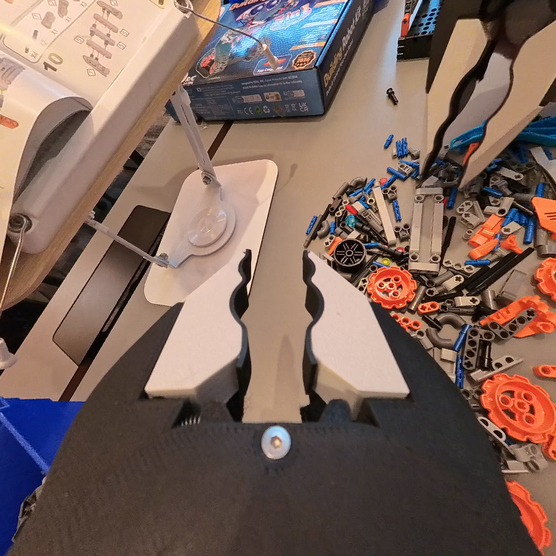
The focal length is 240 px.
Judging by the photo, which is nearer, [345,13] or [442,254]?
[442,254]

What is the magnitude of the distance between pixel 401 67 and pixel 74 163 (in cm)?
39.5

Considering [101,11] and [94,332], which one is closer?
[101,11]

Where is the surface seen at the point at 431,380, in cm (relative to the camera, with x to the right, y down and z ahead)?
(4.2, 2.8, 6.5)

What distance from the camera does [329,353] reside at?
0.073 metres

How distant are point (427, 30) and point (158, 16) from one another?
0.315 meters

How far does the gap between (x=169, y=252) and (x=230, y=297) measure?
285 millimetres

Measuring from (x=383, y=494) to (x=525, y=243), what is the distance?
25.2 cm

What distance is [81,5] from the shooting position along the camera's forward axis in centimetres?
15.9

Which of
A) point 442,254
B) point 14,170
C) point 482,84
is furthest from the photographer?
point 482,84

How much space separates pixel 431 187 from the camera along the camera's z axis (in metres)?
0.237

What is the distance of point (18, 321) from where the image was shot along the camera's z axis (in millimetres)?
1469

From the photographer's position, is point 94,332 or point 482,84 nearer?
point 482,84

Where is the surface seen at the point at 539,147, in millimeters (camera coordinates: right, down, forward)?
(236, -117, 213)

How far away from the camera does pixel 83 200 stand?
165mm

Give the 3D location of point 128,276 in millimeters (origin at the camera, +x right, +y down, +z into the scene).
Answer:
(-227, -2, 359)

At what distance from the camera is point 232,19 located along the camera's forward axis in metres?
0.414

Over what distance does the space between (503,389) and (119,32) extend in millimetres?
366

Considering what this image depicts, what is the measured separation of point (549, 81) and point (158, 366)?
26.0 cm

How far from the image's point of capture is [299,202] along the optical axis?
0.973 feet

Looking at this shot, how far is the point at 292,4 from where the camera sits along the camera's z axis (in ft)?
1.164

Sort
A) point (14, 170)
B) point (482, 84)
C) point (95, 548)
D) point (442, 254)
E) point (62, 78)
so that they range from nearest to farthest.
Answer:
point (95, 548), point (14, 170), point (62, 78), point (442, 254), point (482, 84)

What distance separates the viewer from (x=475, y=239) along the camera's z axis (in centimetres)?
20.5
